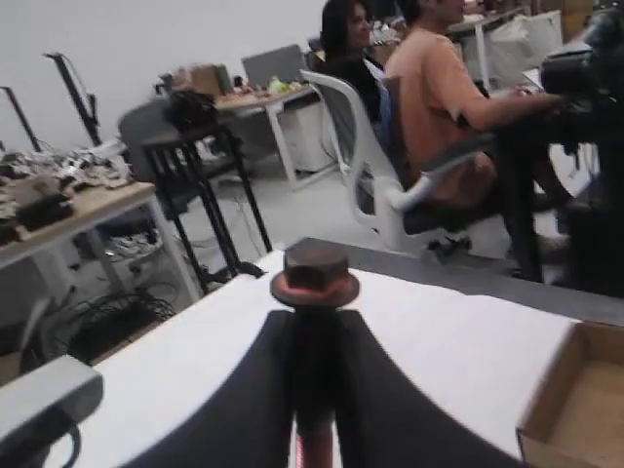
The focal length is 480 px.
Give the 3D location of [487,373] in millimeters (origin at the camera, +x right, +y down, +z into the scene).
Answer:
(183, 166, 498)

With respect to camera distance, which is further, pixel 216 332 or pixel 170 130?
pixel 170 130

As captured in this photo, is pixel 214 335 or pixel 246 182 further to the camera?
pixel 246 182

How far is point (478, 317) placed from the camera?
585mm

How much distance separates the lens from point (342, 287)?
0.346ft

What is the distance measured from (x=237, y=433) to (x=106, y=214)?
6.071 feet

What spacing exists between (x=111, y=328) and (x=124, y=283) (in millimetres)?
728

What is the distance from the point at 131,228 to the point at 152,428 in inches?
87.08

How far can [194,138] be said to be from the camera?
2170 millimetres

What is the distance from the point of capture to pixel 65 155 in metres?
2.126

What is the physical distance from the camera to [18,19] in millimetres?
3174

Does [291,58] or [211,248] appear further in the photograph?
[291,58]

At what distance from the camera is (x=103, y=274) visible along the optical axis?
3254 millimetres

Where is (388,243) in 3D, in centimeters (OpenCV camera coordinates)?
(27.5, 10.7, 170.8)

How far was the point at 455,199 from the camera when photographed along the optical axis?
1.624 m

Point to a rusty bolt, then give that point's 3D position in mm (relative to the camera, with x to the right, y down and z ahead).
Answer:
(314, 279), at (1, 14, 104)

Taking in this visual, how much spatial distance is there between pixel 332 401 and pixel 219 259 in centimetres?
284.3

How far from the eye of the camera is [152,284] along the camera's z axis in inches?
111.30
